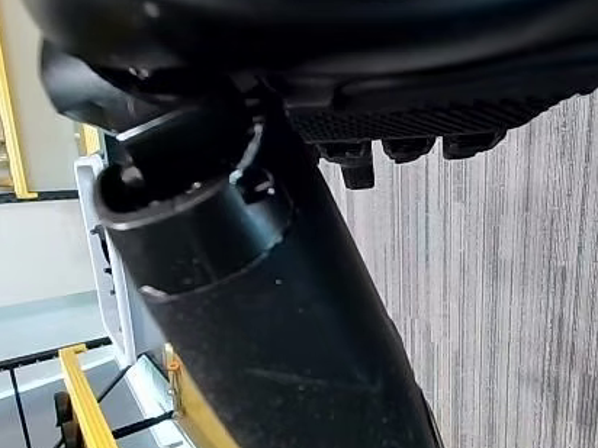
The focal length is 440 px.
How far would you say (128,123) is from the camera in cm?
6.5

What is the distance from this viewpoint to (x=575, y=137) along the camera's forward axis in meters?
0.61

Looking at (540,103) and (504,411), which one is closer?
(540,103)

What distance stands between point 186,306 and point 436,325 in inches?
34.96

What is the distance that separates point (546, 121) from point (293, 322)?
706mm

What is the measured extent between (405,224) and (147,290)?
2.919ft

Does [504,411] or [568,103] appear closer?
[568,103]

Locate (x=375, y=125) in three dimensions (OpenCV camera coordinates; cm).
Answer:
(1.4, -1.8, 7.8)

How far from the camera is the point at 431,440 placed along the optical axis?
0.08 m

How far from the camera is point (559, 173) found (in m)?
0.63

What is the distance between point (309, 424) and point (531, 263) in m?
0.72

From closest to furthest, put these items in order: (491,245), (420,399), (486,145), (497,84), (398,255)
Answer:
(497,84)
(420,399)
(486,145)
(491,245)
(398,255)

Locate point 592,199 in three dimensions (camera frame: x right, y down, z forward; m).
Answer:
(0.425, -0.037, 0.592)

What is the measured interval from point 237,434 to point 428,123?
65 millimetres

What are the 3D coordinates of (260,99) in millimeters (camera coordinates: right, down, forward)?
(-5, -17, 64)

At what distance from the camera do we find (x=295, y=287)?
0.07 metres

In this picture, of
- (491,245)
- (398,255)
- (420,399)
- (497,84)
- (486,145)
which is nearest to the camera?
(497,84)

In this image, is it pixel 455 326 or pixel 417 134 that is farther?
pixel 455 326

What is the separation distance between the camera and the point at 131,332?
1.14 metres

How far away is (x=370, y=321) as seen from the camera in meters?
0.07

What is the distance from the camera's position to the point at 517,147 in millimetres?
684

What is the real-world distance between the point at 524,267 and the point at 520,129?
22.7 centimetres

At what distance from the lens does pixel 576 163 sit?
1.992 feet
